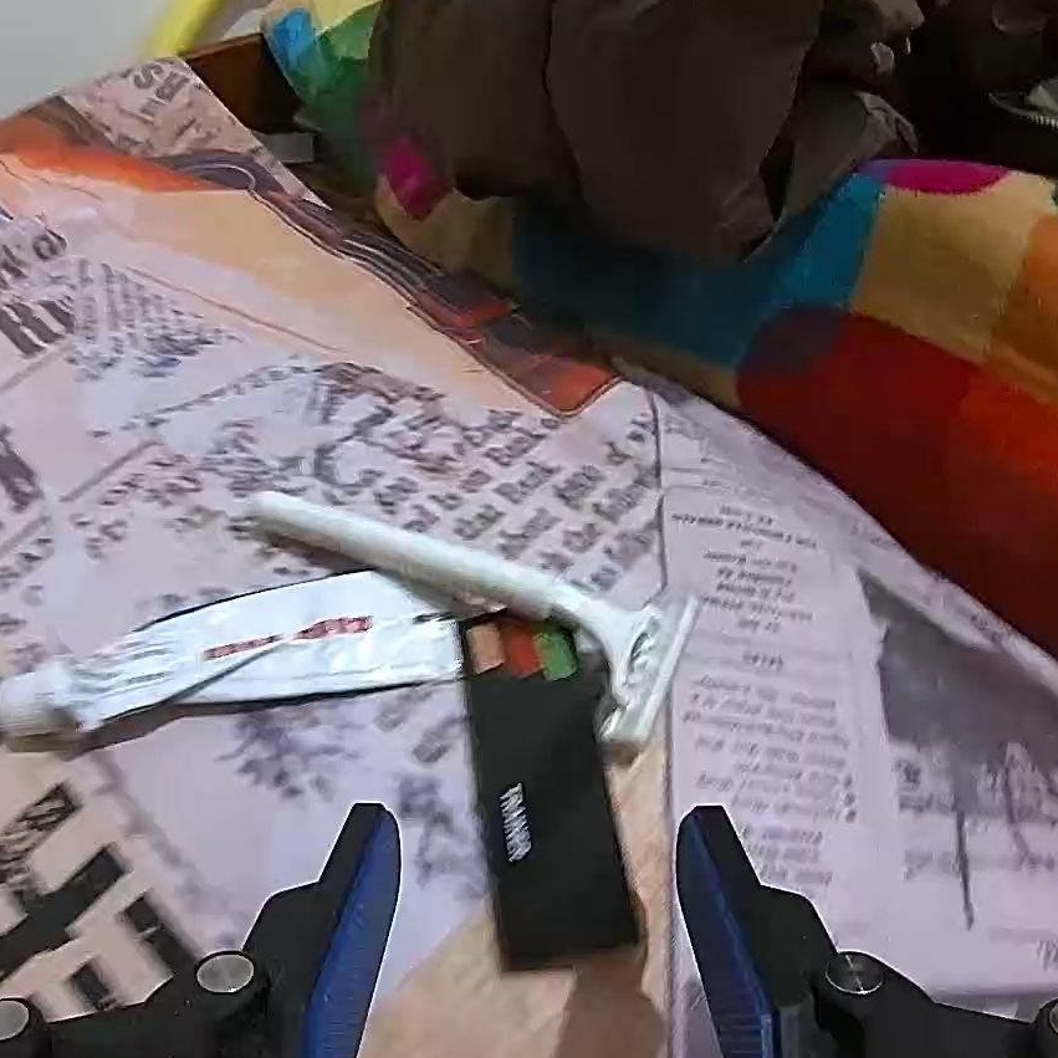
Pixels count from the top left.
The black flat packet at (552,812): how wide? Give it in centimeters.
2.5 cm
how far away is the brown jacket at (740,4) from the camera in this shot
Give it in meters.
0.136 m
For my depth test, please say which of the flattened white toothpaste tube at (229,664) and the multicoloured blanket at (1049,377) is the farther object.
the multicoloured blanket
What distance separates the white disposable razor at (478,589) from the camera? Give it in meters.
0.160 m
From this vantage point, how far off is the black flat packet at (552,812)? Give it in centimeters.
14.3 cm
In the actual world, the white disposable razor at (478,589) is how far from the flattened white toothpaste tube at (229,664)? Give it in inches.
2.2 in
